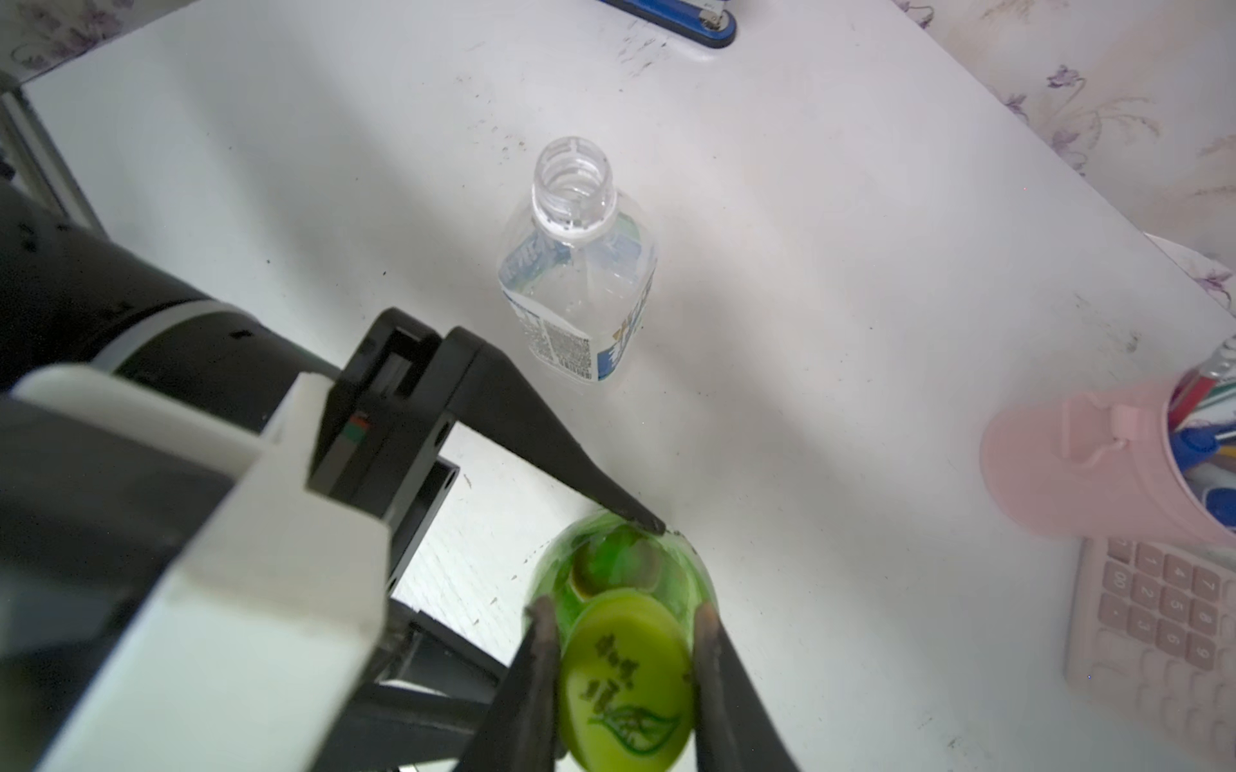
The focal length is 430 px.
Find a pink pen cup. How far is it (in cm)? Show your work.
Position in the image: (1079, 468)
Opposite edges: (1089, 392), (1114, 536)
Apparent span = sqrt((1114 - 1089)^2 + (536 - 392)^2) = 146 px
Actual span ≈ 9.1 cm
Depth = focal length * actual span / apparent span = 430 * 9.1 / 146 = 26.8 cm
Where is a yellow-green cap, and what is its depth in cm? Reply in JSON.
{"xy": [624, 679], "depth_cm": 8.4}
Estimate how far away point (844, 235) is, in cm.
37.3
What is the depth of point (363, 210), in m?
0.355
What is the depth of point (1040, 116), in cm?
43.1
